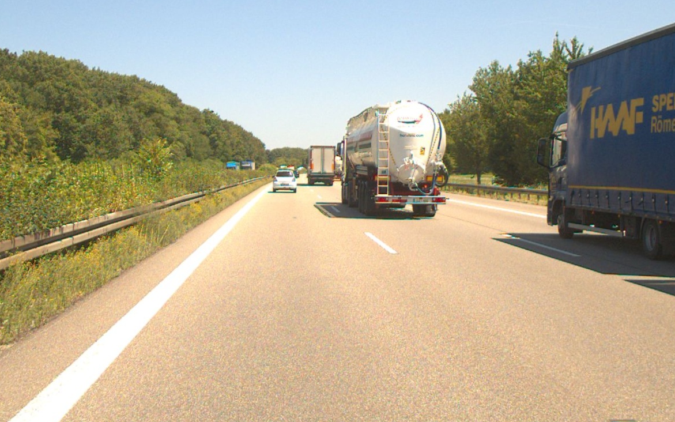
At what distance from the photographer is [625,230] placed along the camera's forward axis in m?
22.0

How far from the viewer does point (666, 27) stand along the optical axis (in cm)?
1645

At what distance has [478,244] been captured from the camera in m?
20.0

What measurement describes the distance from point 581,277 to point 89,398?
935cm

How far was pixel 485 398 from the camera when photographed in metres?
6.39

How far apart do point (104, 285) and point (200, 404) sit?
628 cm

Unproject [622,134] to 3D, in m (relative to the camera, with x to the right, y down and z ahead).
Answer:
(5.58, -1.44, 18.37)

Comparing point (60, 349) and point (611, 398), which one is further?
point (60, 349)

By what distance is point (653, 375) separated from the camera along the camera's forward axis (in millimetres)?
7161

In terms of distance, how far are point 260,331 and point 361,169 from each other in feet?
90.7

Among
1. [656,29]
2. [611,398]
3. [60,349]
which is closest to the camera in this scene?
[611,398]

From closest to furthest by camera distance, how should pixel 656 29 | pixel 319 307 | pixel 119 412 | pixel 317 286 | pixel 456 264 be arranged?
pixel 119 412 → pixel 319 307 → pixel 317 286 → pixel 456 264 → pixel 656 29

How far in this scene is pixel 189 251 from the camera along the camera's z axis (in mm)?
17349

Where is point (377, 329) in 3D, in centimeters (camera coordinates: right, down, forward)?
(39, 109, 912)

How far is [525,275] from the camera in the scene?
548 inches

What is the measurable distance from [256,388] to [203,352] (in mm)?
1360

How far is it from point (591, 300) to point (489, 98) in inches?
2722

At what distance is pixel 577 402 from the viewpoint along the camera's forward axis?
6.28 m

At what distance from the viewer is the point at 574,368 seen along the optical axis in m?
7.40

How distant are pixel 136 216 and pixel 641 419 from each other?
14.3 meters

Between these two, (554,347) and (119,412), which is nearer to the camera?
(119,412)

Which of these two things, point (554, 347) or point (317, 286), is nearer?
point (554, 347)

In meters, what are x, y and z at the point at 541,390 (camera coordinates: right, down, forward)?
(1.44, 1.20, 6.69)
